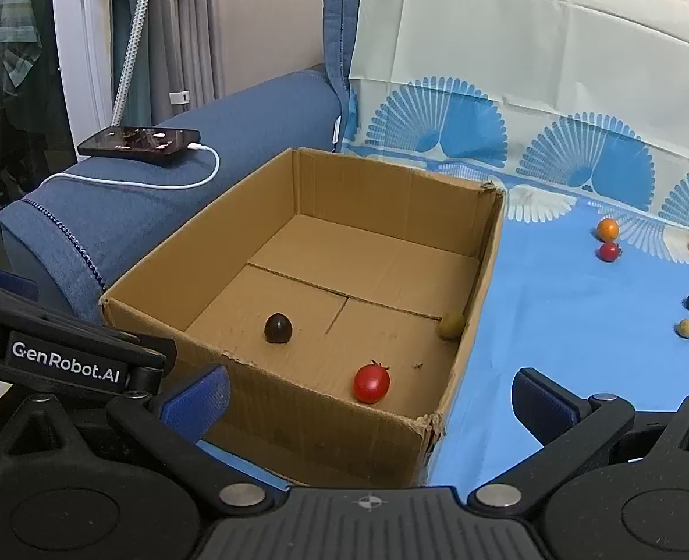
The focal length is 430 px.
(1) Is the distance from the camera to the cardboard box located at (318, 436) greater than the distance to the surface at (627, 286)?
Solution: nope
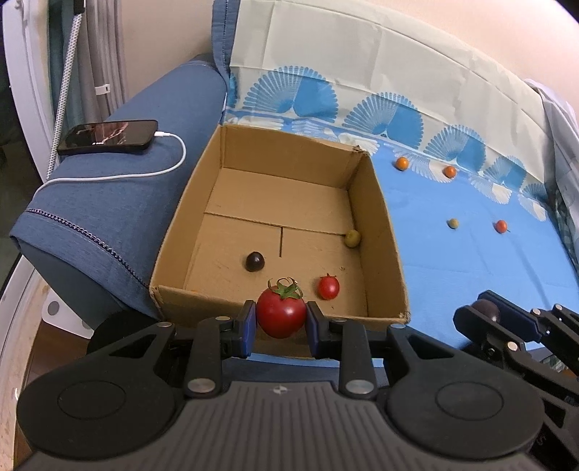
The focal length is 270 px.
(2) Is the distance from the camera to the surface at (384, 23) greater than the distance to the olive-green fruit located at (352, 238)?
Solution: yep
